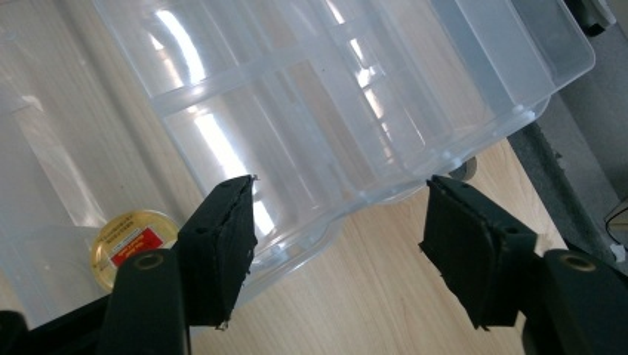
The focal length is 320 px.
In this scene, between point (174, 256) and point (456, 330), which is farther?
point (456, 330)

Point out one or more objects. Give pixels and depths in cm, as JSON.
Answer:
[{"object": "tin", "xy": [135, 241], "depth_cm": 25.1}]

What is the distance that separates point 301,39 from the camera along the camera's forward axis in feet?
1.151

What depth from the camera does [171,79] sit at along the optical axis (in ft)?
1.000

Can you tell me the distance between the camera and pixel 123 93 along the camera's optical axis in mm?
291

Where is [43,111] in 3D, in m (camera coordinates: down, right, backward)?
(-0.057, -0.228, -0.270)

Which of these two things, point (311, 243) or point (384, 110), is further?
point (384, 110)

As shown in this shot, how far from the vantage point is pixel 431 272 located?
352mm

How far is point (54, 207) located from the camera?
0.262 m

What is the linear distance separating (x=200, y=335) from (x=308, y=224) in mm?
138

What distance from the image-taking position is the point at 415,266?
1.142 feet

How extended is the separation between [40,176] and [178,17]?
0.191 meters

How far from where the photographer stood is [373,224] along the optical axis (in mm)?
342

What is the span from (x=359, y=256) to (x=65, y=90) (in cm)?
31.1

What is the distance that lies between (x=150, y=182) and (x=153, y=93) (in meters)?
0.084

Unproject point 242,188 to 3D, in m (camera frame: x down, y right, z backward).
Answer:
(0.003, -0.021, -0.096)

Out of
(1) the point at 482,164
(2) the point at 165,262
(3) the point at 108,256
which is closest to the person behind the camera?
(2) the point at 165,262

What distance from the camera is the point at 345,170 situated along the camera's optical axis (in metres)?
0.340
